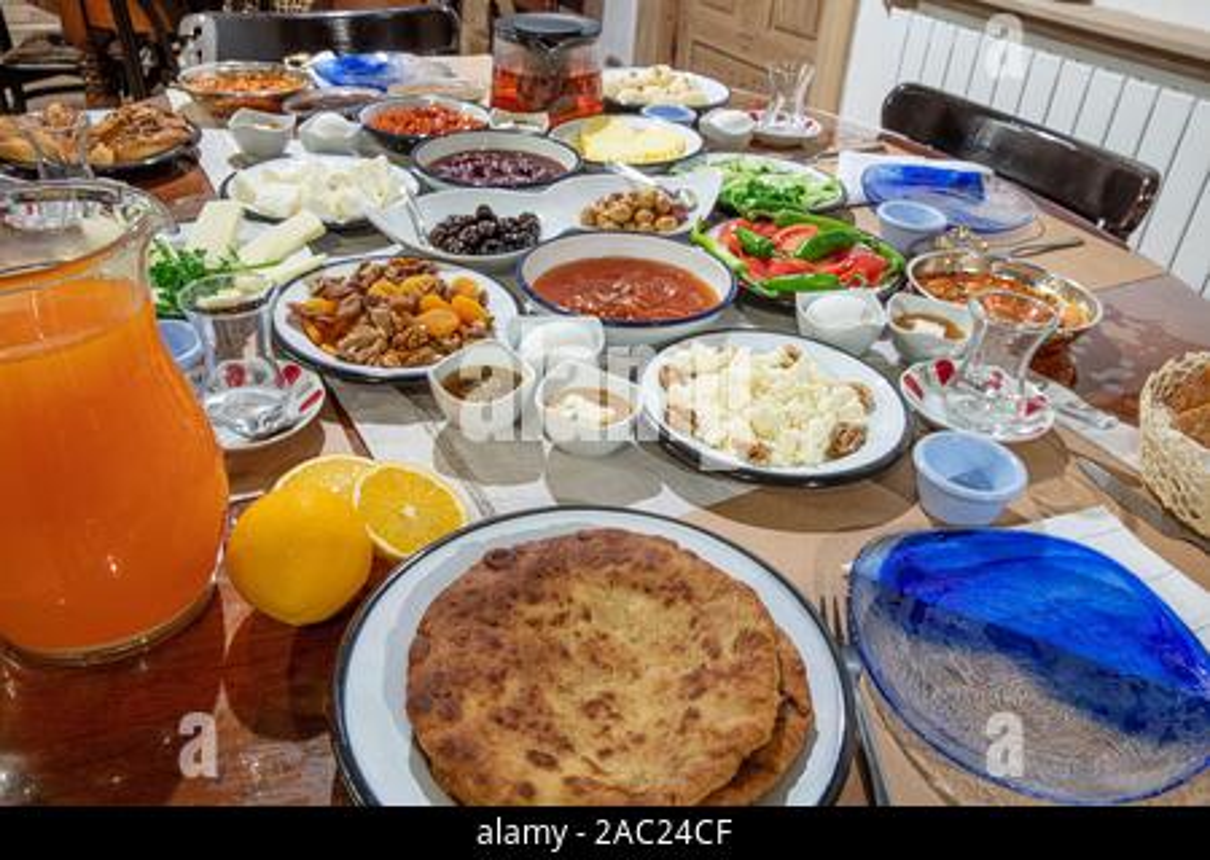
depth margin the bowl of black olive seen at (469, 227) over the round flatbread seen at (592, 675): 0.39 m
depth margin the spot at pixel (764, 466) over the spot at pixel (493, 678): 0.18 m
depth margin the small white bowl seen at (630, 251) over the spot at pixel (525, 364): 0.18 m
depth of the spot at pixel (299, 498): 0.67 m
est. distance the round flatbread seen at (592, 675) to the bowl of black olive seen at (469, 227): 0.51 m
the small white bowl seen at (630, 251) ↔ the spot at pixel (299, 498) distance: 0.46 m
